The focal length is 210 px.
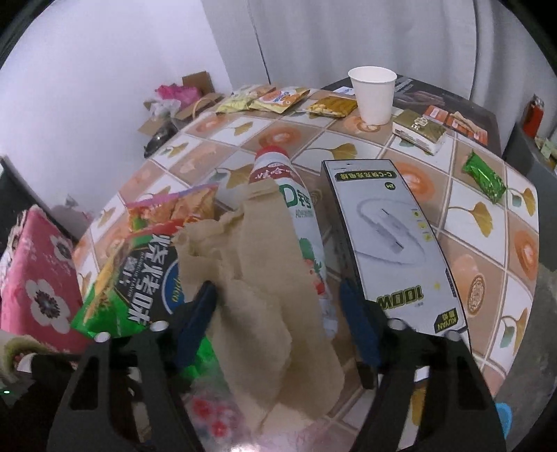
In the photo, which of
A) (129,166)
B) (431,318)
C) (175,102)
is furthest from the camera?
(129,166)

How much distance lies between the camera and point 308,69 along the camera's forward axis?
2.878 feet

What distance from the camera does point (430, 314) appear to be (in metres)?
0.111

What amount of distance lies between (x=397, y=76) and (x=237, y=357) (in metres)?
0.915

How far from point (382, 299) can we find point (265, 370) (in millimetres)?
88

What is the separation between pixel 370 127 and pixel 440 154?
0.382 ft

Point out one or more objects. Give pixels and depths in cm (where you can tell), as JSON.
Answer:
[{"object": "black-and-white cable box", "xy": [393, 243]}, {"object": "white paper cup", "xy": [374, 94], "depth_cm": 23.4}, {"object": "white drink bottle", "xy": [296, 209], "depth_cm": 15.0}, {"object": "green wrapper", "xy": [484, 176]}, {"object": "gold pack", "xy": [420, 130], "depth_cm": 22.0}]

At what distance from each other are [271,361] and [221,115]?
1.554 ft

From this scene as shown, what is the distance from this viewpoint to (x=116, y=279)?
148 millimetres

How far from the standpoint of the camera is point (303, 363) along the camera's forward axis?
91 millimetres

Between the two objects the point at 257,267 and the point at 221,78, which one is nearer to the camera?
the point at 257,267

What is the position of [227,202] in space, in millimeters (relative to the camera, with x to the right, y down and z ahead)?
(-58, -33, 249)

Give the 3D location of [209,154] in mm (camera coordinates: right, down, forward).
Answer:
(-110, -125, 327)

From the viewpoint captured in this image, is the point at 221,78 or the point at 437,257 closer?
the point at 437,257

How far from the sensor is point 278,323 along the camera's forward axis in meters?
0.093

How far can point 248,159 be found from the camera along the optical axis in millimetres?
293

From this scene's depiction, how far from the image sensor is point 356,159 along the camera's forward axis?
0.202m

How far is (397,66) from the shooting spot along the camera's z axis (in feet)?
1.966
